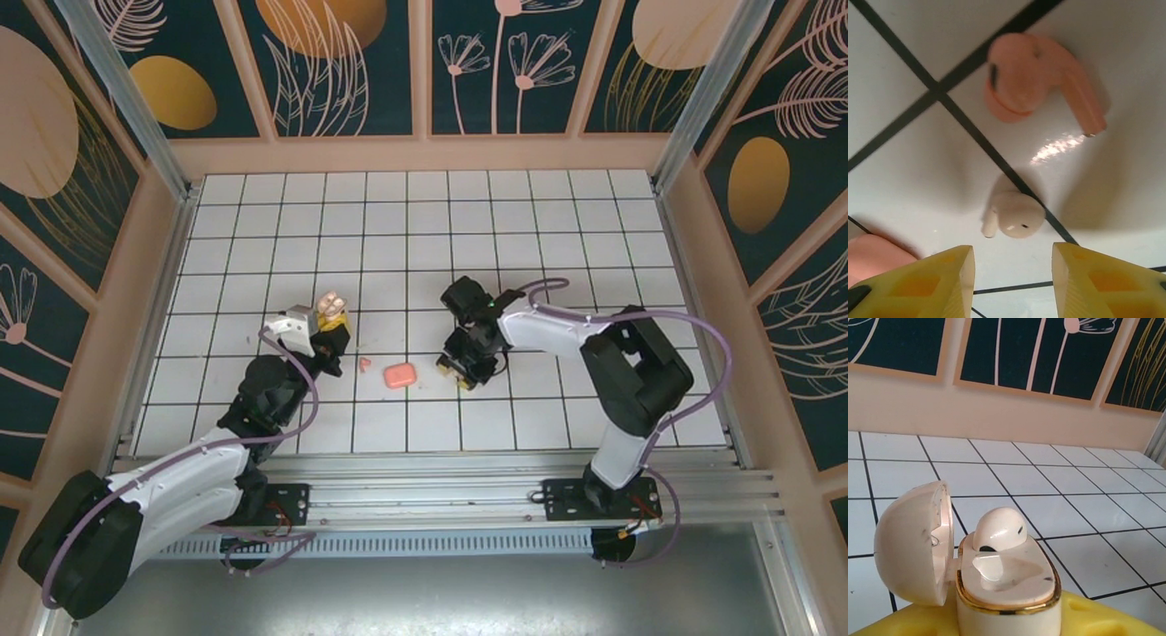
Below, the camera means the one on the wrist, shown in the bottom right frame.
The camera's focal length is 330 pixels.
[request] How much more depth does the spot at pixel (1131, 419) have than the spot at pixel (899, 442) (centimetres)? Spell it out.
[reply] twenty-seven centimetres
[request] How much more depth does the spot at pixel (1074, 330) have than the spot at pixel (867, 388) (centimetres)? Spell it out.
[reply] eleven centimetres
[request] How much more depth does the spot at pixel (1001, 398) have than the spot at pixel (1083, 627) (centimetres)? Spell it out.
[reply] fifty-seven centimetres
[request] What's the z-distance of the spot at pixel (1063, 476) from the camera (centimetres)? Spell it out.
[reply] sixty-one centimetres
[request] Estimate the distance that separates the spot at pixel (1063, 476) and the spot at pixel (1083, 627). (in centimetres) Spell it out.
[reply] fifty-six centimetres
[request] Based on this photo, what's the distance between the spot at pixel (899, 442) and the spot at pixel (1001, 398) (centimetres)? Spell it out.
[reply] twenty-one centimetres
